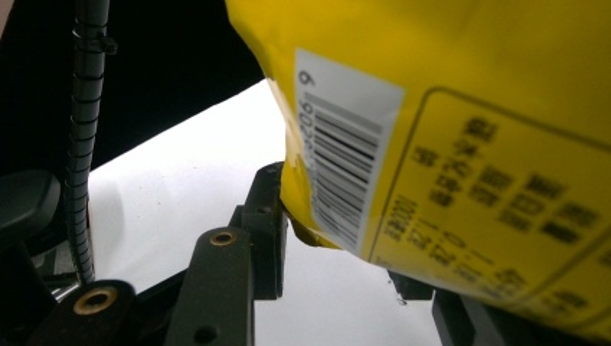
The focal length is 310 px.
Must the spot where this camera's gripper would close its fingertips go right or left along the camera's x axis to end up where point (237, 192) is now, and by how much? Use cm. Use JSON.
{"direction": "left", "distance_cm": 7.2}

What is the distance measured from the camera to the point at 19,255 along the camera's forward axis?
0.772ft

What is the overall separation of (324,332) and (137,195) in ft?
0.813

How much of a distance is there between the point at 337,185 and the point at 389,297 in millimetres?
154

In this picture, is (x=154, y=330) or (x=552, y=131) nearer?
(x=552, y=131)

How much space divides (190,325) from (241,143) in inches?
11.84

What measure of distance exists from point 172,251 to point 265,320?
11.1 cm

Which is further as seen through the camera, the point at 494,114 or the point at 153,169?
the point at 153,169

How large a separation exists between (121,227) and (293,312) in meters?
0.203

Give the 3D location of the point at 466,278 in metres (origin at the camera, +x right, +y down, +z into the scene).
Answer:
(0.029, 0.019, 0.056)

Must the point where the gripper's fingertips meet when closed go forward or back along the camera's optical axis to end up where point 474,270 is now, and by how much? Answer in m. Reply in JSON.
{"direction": "back", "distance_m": 0.059}

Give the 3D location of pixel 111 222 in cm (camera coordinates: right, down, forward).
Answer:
(-19.3, 4.9, 31.2)

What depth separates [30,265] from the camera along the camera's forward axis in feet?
0.812

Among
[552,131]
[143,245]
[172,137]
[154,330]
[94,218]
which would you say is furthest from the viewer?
[172,137]

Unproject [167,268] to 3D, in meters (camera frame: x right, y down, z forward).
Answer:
(-0.111, 0.077, 0.253)

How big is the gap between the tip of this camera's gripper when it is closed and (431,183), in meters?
0.064

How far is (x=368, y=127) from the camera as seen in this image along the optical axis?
0.051m

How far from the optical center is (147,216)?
0.303m

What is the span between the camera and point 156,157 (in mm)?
369

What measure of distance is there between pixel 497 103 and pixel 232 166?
11.71 inches

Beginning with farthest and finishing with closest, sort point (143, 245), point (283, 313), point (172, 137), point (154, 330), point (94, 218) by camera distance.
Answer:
point (172, 137), point (94, 218), point (143, 245), point (283, 313), point (154, 330)

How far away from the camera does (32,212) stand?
212 millimetres

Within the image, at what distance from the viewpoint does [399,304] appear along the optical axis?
7.34 inches

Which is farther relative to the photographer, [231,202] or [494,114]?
[231,202]

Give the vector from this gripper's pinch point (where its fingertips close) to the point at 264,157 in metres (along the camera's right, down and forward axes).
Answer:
(-0.049, -0.024, 0.204)

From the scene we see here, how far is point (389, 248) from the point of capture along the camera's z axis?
0.065 meters

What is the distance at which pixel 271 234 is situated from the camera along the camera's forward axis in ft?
0.272
